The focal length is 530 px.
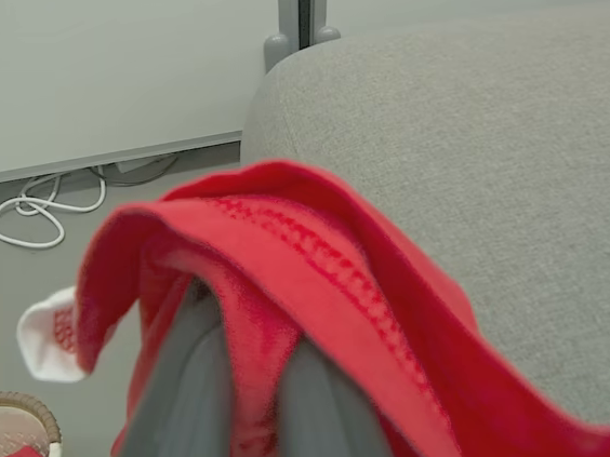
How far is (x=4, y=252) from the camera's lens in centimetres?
78.5

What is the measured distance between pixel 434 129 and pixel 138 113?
0.56m

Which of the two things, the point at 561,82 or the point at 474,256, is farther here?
the point at 561,82

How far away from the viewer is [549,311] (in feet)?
0.85

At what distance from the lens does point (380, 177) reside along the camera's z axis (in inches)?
13.44

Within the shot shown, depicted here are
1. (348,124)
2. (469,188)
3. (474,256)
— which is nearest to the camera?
(474,256)

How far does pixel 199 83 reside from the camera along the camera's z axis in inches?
31.18

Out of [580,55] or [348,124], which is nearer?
[348,124]

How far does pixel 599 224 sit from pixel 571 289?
0.05 metres

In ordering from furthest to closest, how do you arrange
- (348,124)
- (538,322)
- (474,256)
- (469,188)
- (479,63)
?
1. (479,63)
2. (348,124)
3. (469,188)
4. (474,256)
5. (538,322)

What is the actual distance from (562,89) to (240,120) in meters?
0.56

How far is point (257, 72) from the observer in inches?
31.67

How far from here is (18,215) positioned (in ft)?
2.75

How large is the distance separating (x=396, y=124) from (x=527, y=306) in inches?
6.47

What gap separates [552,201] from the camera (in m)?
0.31

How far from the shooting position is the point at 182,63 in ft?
2.50

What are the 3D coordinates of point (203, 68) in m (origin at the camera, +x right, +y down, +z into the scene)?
(-0.154, -0.242, 0.776)

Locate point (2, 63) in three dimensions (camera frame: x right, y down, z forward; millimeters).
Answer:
(-422, -230, 687)

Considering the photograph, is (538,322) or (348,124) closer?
(538,322)

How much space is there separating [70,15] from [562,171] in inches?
25.02

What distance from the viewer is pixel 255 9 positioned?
73.6 cm

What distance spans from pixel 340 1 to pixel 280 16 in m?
0.09

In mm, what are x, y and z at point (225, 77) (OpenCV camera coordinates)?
(-124, -234, 797)
